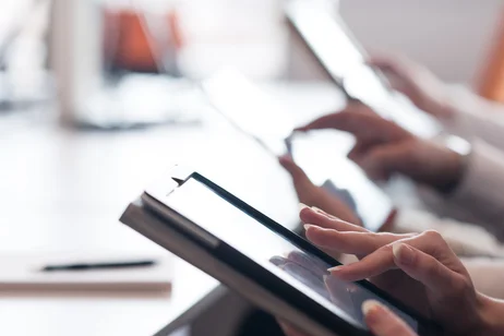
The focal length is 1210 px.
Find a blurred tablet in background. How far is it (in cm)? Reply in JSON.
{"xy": [298, 145], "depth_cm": 132.3}
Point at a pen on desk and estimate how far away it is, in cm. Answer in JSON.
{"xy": [98, 265], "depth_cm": 120.8}
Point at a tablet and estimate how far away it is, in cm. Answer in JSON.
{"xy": [276, 268], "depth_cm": 90.9}
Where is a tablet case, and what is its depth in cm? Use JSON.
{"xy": [247, 288], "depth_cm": 89.3}
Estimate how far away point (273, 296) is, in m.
0.891
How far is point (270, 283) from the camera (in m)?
0.890
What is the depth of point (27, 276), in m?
1.164
